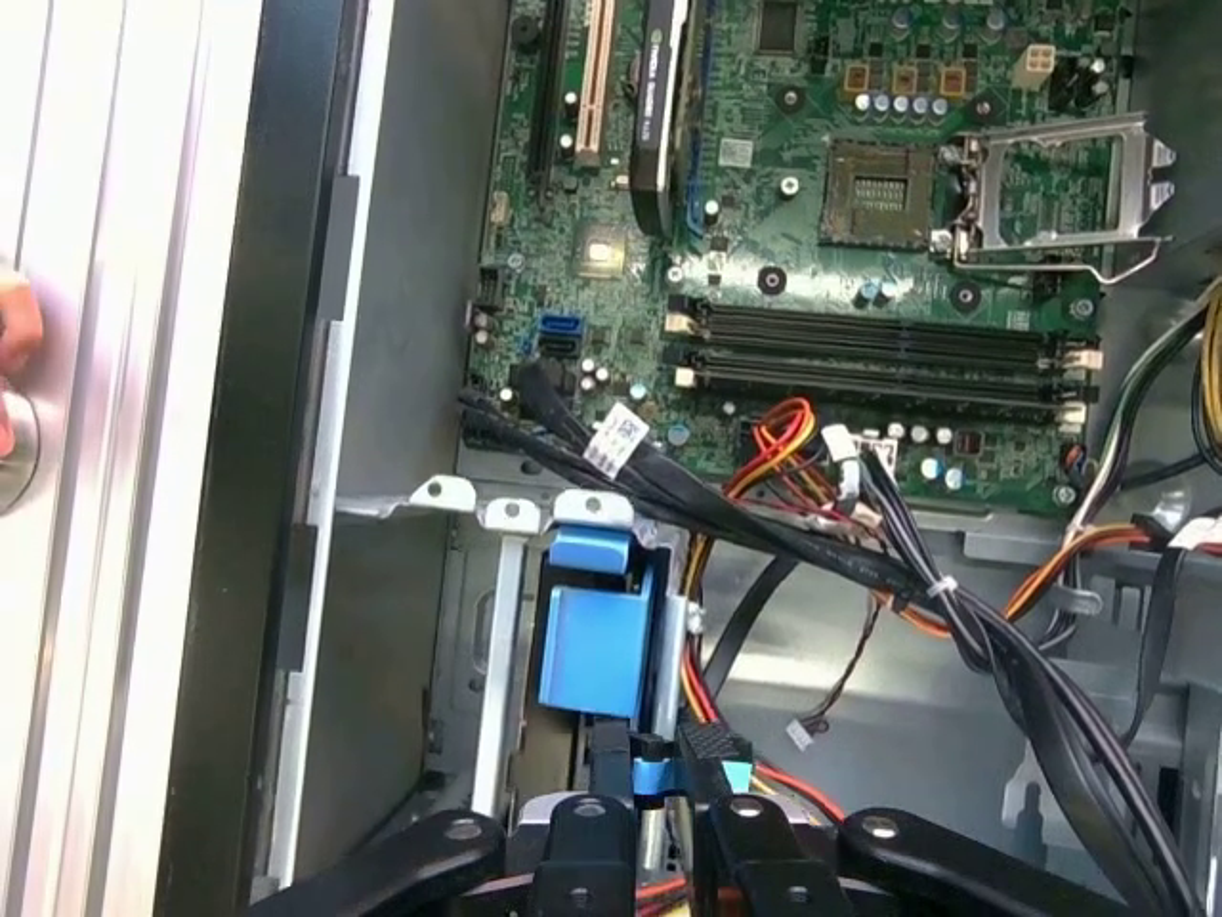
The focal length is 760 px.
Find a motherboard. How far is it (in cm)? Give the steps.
Pixel: (757, 205)
Edge pixels: (490, 192), (1112, 264)
Apparent size = sqrt((1112 - 490)**2 + (264 - 192)**2) = 626 px
Real size ~ 23.9 cm
Depth = focal length * real size / apparent size = 760 * 23.9 / 626 = 29.0 cm
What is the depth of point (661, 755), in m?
0.157
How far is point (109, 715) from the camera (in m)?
0.349
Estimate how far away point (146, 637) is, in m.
0.349
